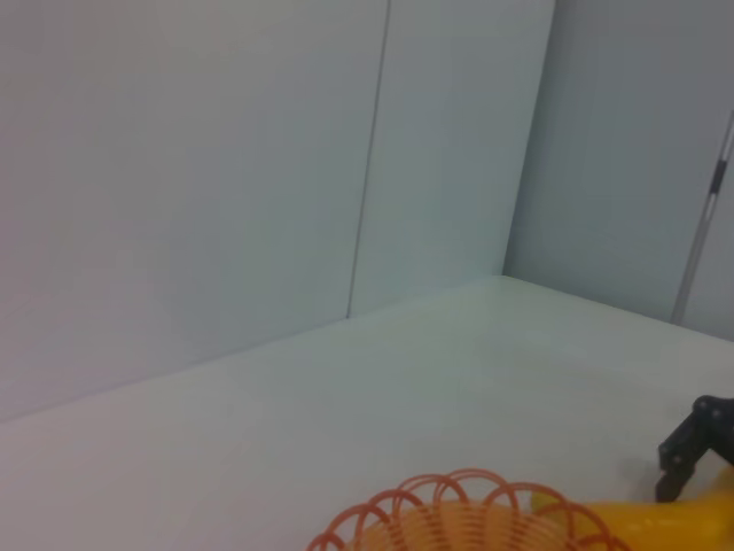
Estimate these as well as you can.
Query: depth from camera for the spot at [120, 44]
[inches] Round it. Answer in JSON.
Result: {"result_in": 18}
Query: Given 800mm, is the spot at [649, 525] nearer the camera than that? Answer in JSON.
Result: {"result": true}
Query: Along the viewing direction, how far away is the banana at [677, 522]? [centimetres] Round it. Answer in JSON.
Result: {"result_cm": 42}
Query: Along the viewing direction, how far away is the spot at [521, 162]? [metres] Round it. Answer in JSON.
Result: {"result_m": 1.00}
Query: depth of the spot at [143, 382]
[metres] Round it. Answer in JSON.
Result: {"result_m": 0.55}
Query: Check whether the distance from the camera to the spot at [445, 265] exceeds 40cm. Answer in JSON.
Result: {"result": true}
